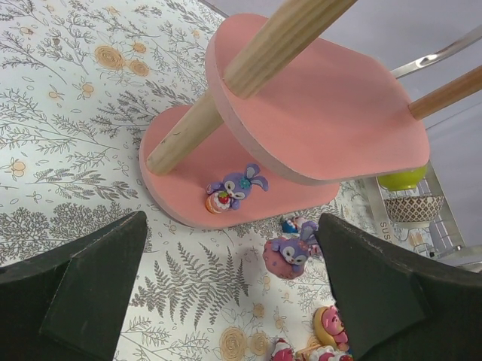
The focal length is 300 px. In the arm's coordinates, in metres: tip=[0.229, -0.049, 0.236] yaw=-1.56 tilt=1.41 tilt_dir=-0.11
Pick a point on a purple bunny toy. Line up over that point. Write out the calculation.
Purple bunny toy: pixel (227, 193)
Going straight down, the gripper lands at: (110, 280)
Offset right in the image: about 0.099 m
Offset up in the image: about 0.105 m
Image right, in the arm's axes = (cos(yaw), sin(yaw)) = (cos(-1.56), sin(-1.56)) = (0.011, -1.000)
Image up, in the arm's axes = (-sin(yaw), cos(yaw)) = (1.000, 0.011)
Move = offset right * image right + offset up * image up = 0.099 * (0.011, -1.000) + 0.105 * (1.000, 0.011) = (0.106, -0.098) m
Target = tip + move = (0.229, -0.049) + (0.106, -0.098) = (0.335, -0.147) m
Length of the move = sqrt(0.106^2 + (-0.098)^2) = 0.144 m
Lined up already (within 0.02 m)? 0.144 >= 0.02, so no
